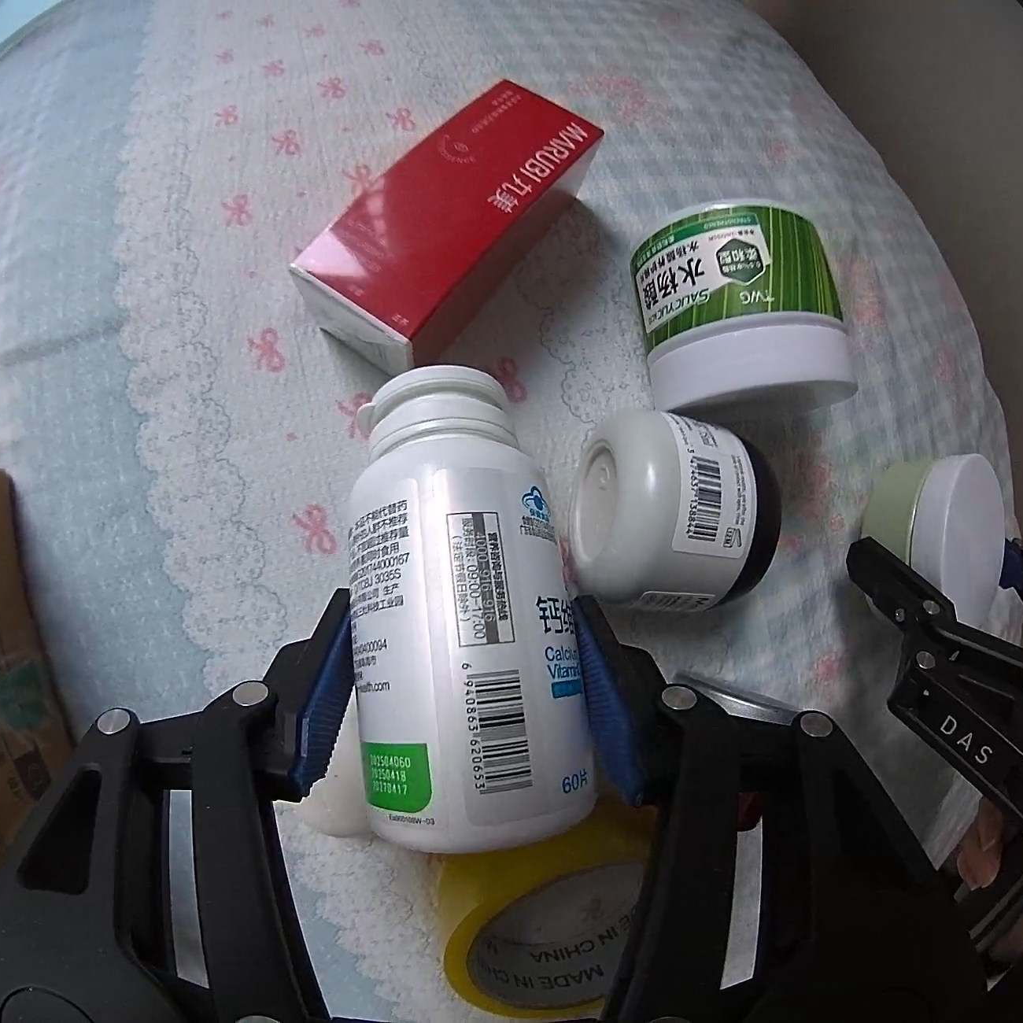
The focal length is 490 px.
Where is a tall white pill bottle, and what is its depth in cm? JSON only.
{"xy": [459, 598], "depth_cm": 8.8}
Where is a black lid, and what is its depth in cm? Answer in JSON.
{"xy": [763, 521], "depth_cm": 10.6}
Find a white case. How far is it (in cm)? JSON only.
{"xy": [333, 795], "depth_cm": 12.2}
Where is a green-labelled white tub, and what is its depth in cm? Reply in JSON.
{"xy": [743, 298], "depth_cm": 10.2}
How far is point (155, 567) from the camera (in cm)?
13.7
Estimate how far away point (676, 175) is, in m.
0.167
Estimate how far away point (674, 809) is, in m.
0.051
